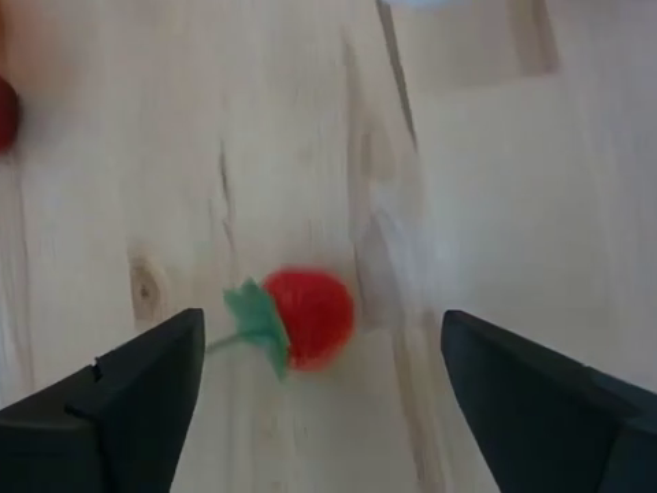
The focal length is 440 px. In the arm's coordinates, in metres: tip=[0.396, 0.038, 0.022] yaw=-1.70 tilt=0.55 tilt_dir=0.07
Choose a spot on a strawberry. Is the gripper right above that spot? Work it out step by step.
Strawberry: pixel (305, 318)
Spot straight below the gripper: (325, 328)
Gap right in the picture ≈ -0.004 m
Gap up in the picture ≈ 0.002 m
Picture right, in the arm's axes = (cos(yaw), sin(yaw)) = (cos(-1.70), sin(-1.70)) = (-0.129, -0.992)
Picture up, in the arm's axes = (-sin(yaw), cos(yaw)) = (0.992, -0.129)
Move = gap right × picture right + gap up × picture up = -0.004 × (-0.129, -0.992) + 0.002 × (0.992, -0.129) = (0.003, 0.004) m
New position = tip + move = (0.396, 0.038) + (0.003, 0.004) = (0.399, 0.042) m
Length of the move = √(0.003² + 0.004²) = 0.005 m
Lined up (within 0.02 m)? 0.005 < 0.02, so yes
